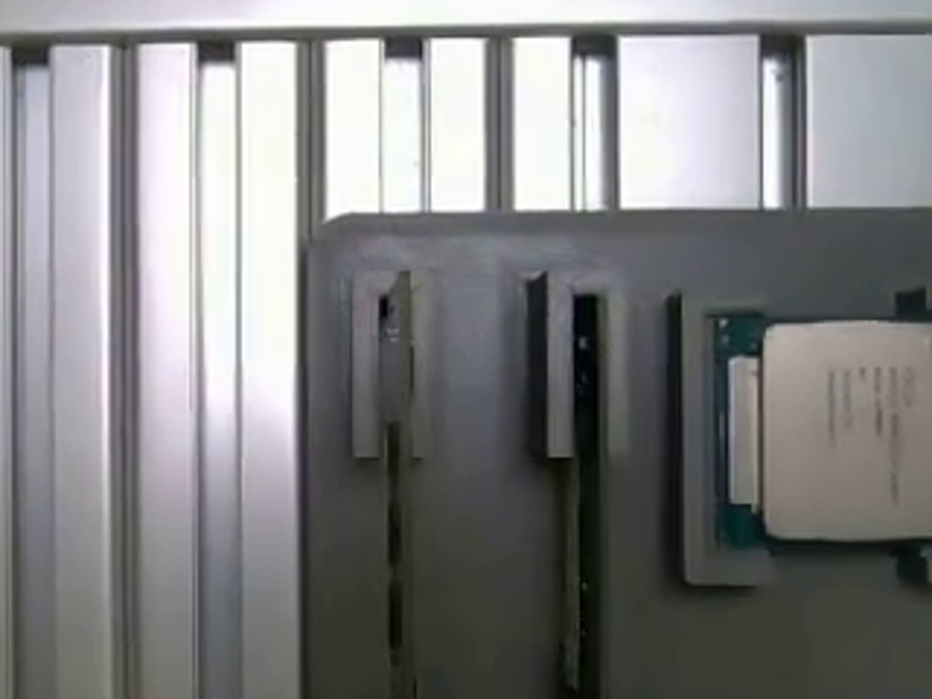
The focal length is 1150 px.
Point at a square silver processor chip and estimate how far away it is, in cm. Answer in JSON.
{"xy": [863, 397], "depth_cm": 21.8}
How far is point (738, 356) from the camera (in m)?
0.221
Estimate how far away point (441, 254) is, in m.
0.235
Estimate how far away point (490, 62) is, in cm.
24.3
